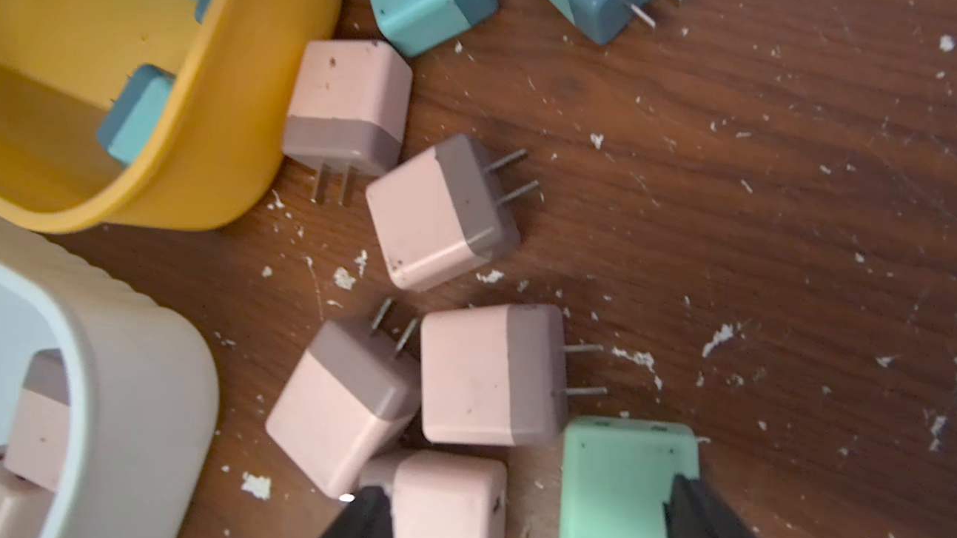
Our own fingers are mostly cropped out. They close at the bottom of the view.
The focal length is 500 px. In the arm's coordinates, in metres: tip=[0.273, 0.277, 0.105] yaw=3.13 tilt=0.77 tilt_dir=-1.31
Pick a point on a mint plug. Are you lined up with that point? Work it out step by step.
Mint plug: pixel (620, 499)
Spot straight below the gripper: (568, 460)
Error right in the image ≈ 0.015 m
Error up in the image ≈ -0.010 m
Image right, in the arm's axes = (cos(yaw), sin(yaw)) = (cos(3.13), sin(3.13)) = (-1.000, 0.012)
Image up, in the arm's axes = (-sin(yaw), cos(yaw)) = (-0.012, -1.000)
Move = error right * image right + error up * image up = 0.015 * (-1.000, 0.012) + (-0.010) * (-0.012, -1.000) = (-0.015, 0.010) m
New position = tip + move = (0.273, 0.277) + (-0.015, 0.010) = (0.258, 0.287) m
Length of the move = sqrt((-0.015)^2 + 0.010^2) = 0.018 m
Lined up (within 0.02 m)? 0.018 < 0.02, so yes
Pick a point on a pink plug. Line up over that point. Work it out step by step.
Pink plug: pixel (451, 529)
Spot straight below the gripper: (568, 460)
Error right in the image ≈ -0.039 m
Error up in the image ≈ -0.021 m
Image right, in the arm's axes = (cos(yaw), sin(yaw)) = (cos(3.13), sin(3.13)) = (-1.000, 0.012)
Image up, in the arm's axes = (-sin(yaw), cos(yaw)) = (-0.012, -1.000)
Move = error right * image right + error up * image up = -0.039 * (-1.000, 0.012) + (-0.021) * (-0.012, -1.000) = (0.039, 0.021) m
New position = tip + move = (0.273, 0.277) + (0.039, 0.021) = (0.312, 0.298) m
Length of the move = sqrt(0.039^2 + 0.021^2) = 0.044 m
Lined up before the move (within 0.02 m)? 0.044 >= 0.02, so no
